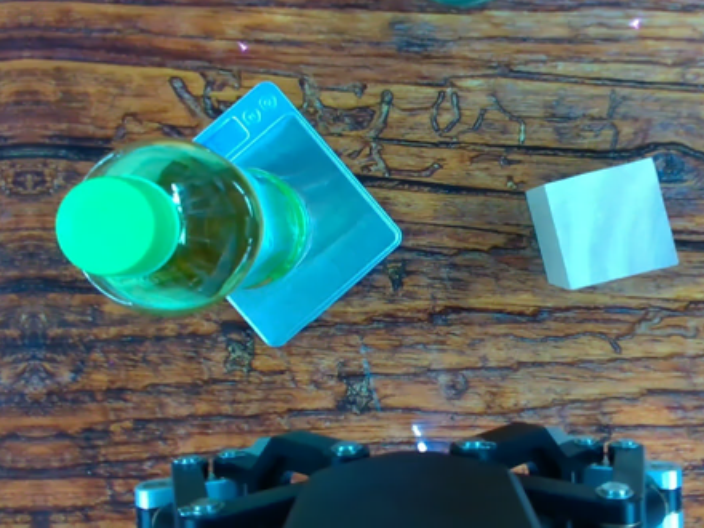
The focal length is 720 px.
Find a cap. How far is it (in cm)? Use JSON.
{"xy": [117, 216], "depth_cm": 21.3}
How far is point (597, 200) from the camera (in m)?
0.380
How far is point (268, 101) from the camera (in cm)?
42.6
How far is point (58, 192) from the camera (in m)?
0.437
